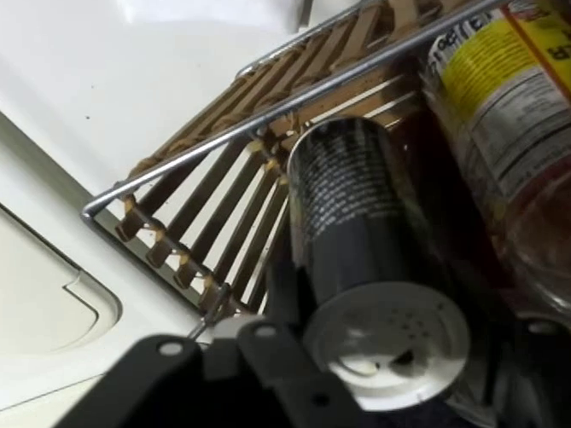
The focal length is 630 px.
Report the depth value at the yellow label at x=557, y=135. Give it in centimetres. 20.3
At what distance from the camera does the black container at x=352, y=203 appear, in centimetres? 16.9
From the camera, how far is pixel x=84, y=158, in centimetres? 32.6
